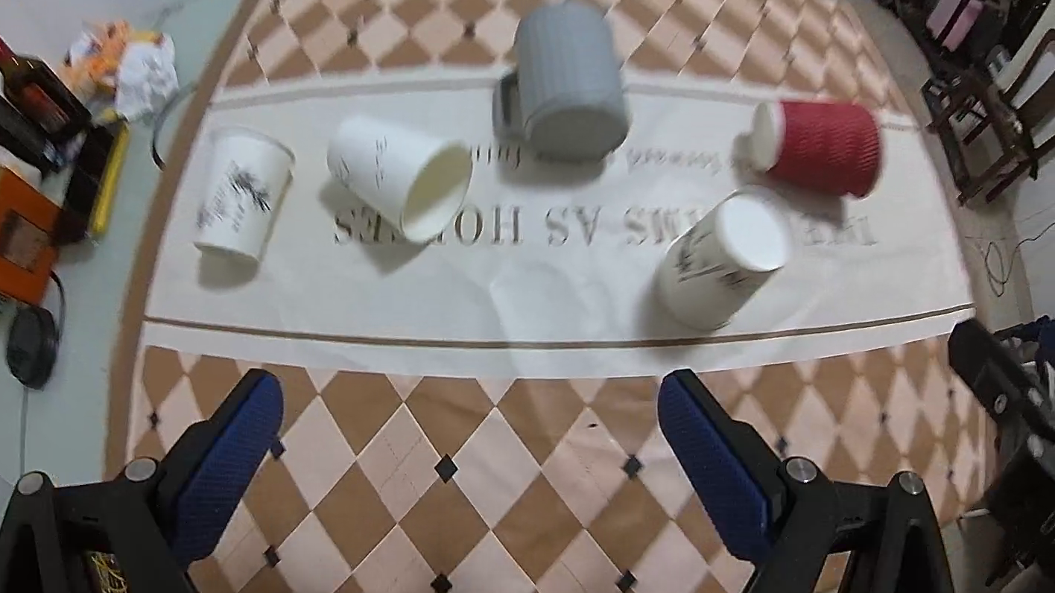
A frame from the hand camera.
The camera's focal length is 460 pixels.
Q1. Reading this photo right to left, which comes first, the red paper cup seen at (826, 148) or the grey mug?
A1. The red paper cup

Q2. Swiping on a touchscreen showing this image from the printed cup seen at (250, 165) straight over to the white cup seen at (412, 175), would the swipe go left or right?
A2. Right

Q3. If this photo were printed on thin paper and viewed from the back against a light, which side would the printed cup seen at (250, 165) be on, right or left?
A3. Right

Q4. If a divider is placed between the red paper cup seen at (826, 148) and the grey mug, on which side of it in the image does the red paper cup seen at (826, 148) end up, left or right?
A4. Right

